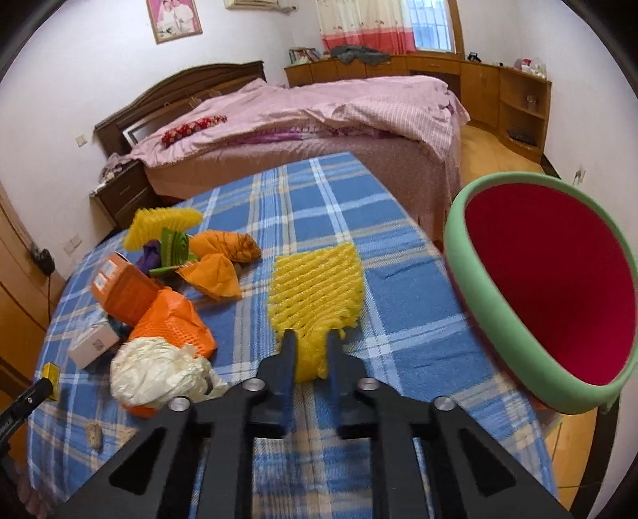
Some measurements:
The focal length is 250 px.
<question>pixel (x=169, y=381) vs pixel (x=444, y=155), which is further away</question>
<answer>Pixel (x=444, y=155)</answer>
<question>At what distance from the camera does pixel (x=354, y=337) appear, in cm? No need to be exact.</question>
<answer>14 cm</answer>
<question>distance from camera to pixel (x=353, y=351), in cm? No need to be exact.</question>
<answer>14 cm</answer>
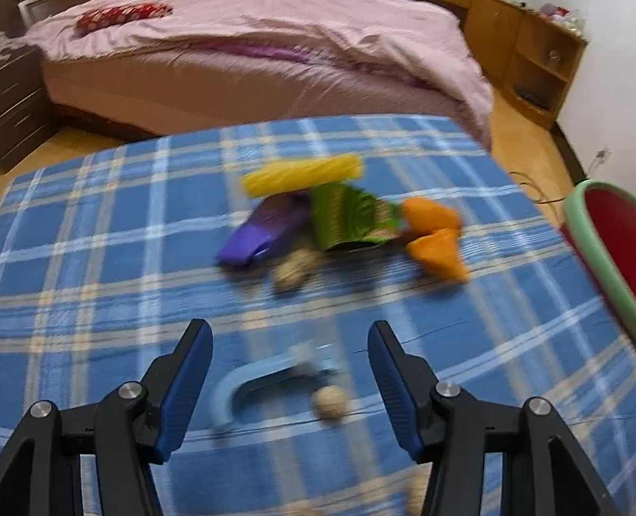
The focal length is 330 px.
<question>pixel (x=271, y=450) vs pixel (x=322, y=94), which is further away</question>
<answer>Pixel (x=322, y=94)</answer>
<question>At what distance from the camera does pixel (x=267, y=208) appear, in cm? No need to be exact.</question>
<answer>22 cm</answer>
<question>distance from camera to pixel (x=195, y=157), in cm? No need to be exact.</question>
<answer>28 cm</answer>
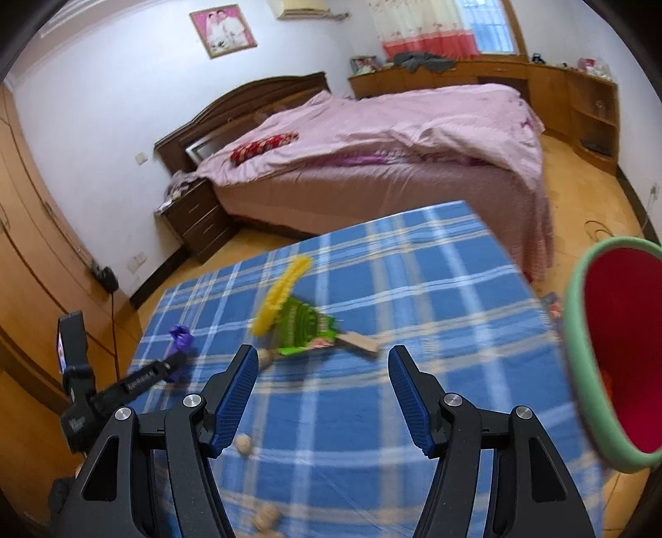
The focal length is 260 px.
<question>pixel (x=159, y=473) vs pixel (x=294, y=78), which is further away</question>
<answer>Pixel (x=294, y=78)</answer>
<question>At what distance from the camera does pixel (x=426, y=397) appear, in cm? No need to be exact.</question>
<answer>8 cm</answer>
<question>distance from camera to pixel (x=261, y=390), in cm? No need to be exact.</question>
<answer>22 cm</answer>
